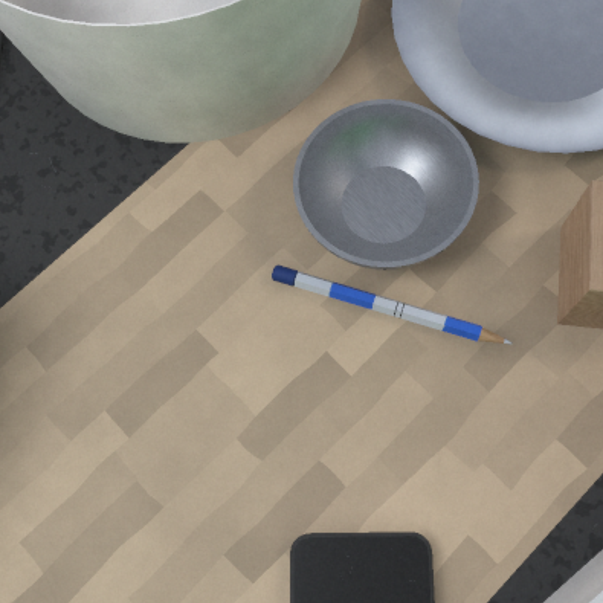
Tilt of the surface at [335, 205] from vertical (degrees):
57 degrees
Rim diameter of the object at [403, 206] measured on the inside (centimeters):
9 centimetres
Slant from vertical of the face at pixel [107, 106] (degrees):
6 degrees
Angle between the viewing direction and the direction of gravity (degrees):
19 degrees
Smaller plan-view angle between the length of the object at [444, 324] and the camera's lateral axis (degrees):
19 degrees
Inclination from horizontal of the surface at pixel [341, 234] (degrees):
39 degrees
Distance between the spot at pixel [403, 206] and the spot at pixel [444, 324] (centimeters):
7 centimetres
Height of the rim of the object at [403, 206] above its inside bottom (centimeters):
3 centimetres
